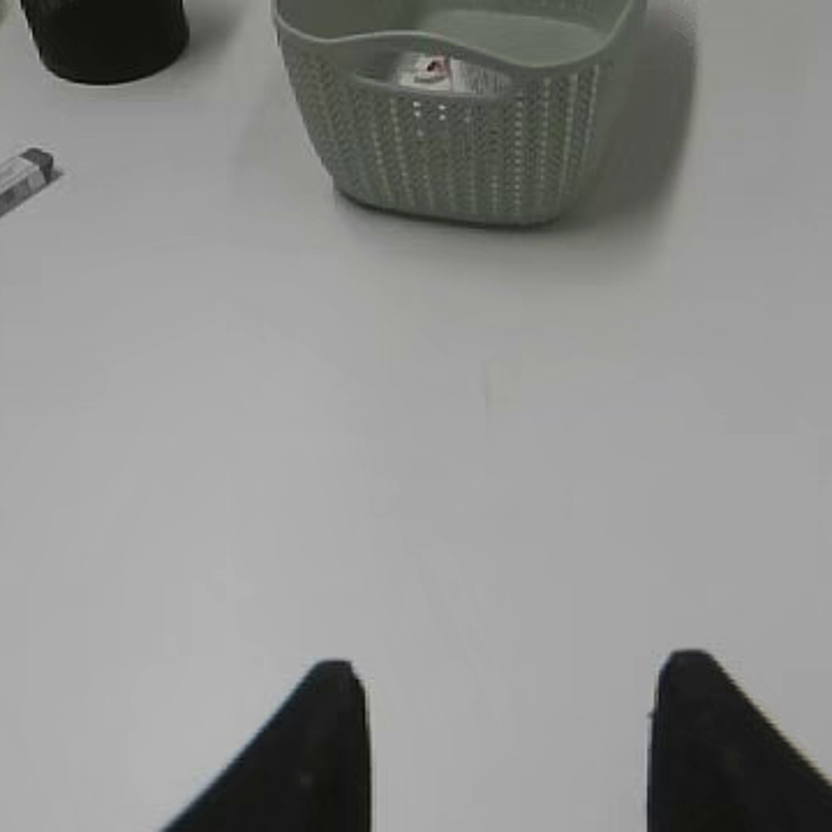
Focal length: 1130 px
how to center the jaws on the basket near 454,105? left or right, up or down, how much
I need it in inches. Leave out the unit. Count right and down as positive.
(-0.7, -1.2)
